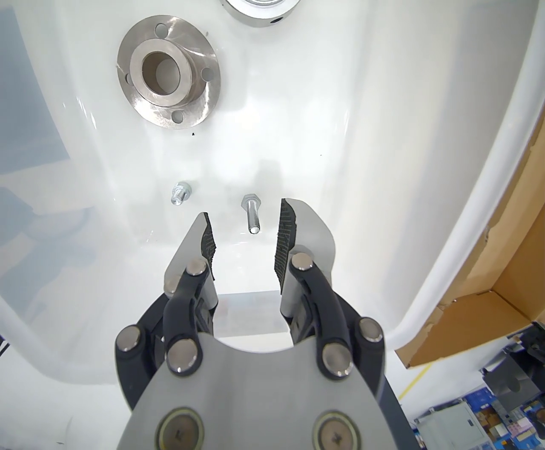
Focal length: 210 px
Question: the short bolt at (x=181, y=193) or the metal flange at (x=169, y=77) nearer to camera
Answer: the metal flange

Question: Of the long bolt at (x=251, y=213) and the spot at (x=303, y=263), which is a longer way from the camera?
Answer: the long bolt at (x=251, y=213)

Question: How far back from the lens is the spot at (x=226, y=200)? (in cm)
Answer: ~16.3 cm

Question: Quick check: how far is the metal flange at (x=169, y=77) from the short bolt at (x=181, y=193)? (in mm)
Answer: ~70 mm

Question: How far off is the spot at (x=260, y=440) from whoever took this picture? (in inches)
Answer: ~1.7 in

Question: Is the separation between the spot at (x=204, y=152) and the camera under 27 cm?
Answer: yes

